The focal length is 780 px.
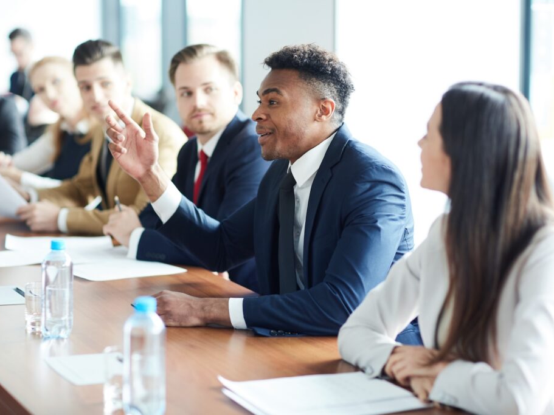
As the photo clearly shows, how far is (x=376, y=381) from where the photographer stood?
1.42m

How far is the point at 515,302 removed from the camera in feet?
4.30

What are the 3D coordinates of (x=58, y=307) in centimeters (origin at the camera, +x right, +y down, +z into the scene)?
(-49, 23, 176)

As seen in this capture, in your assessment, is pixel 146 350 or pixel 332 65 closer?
pixel 146 350

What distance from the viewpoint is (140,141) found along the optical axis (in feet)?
7.57

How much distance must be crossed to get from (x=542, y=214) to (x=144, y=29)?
7386mm

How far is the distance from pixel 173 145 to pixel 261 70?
4.98 ft

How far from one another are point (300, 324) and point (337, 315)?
9 centimetres

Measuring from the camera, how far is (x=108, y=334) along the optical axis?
174 centimetres

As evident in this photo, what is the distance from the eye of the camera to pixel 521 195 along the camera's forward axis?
4.30 feet

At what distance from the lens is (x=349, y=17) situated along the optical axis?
446cm

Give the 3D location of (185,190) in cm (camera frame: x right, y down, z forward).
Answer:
(-37, -7, 317)

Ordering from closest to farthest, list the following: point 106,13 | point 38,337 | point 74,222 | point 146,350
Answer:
point 146,350, point 38,337, point 74,222, point 106,13

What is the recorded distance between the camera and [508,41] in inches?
151

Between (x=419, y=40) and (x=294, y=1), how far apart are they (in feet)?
2.52

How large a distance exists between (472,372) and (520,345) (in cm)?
10

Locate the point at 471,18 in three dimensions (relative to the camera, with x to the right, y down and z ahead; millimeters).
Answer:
(1018, -989, 4042)

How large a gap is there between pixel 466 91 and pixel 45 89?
11.6ft

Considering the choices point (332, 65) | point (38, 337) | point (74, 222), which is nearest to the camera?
point (38, 337)

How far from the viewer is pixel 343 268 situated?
1.80 m

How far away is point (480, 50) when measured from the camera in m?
4.02

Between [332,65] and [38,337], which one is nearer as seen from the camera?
[38,337]

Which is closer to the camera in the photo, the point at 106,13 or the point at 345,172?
the point at 345,172
